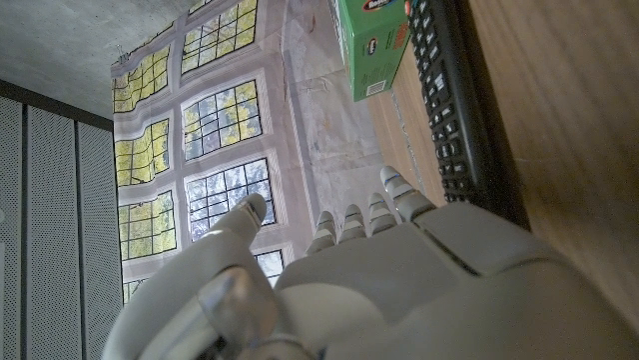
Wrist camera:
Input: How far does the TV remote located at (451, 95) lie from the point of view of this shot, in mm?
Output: 121 mm.
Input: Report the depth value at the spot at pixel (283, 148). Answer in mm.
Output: 614 mm.
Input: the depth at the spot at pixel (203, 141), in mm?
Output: 688 mm.
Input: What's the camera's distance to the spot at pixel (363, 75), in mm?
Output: 250 mm.
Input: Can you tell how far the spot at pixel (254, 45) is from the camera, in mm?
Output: 690 mm.
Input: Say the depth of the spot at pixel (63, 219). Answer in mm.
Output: 1102 mm.
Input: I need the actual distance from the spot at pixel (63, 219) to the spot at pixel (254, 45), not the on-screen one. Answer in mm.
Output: 1263 mm.
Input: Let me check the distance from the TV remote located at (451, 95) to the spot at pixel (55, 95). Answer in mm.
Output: 1855 mm.
